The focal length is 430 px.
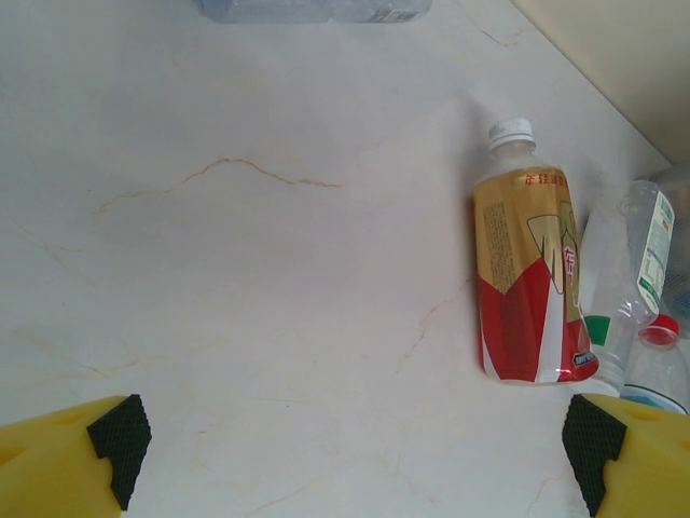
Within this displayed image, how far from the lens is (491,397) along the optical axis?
0.30 m

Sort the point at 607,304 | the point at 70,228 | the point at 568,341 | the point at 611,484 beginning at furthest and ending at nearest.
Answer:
the point at 607,304, the point at 568,341, the point at 70,228, the point at 611,484

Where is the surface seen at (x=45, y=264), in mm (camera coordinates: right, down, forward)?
(-115, 3, 162)

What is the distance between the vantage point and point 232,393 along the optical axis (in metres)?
0.19

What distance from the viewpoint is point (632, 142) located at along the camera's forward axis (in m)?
0.55

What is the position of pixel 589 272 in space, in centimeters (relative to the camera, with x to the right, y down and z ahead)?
(22.1, 1.3, 38.1)

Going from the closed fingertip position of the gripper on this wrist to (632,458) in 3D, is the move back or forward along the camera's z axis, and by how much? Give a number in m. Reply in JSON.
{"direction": "back", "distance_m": 0.021}

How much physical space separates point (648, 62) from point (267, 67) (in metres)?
0.51

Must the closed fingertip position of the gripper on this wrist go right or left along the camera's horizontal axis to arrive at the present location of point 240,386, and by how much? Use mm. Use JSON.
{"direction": "left", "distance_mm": 50}

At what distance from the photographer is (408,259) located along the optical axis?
0.27 m

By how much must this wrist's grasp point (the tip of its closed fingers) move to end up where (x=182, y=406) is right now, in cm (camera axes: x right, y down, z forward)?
(-7.2, 2.9, 8.8)

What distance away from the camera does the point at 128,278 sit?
17.8 centimetres

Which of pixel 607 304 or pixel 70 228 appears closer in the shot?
pixel 70 228

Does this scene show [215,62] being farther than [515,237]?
No

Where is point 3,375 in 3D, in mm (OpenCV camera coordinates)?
(-121, 41, 149)

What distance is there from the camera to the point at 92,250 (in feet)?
0.56

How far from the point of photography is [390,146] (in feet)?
0.93

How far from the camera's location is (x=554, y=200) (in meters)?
0.27

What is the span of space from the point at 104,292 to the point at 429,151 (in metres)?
0.23

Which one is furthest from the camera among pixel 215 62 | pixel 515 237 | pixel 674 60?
pixel 674 60

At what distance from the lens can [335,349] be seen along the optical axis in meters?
0.23

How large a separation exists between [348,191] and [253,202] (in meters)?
0.06

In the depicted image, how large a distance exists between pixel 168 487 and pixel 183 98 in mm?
175

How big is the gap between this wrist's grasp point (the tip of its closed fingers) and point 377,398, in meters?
0.15

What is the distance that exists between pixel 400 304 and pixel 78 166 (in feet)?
0.60

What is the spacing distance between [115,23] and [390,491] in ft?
0.90

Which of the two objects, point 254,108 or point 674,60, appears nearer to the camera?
point 254,108
